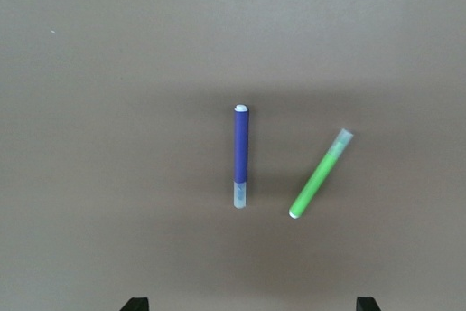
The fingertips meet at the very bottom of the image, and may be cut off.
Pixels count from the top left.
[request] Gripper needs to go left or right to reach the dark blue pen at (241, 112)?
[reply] left
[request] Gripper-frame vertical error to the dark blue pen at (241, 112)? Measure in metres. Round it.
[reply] up: 0.11 metres
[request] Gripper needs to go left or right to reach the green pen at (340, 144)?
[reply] right
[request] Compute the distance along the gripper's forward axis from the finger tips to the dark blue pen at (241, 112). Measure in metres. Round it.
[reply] 0.25 metres
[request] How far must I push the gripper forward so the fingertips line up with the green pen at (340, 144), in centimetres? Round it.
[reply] 26 centimetres
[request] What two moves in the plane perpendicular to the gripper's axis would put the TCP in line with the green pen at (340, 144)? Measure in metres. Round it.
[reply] right: 0.09 metres and up: 0.07 metres
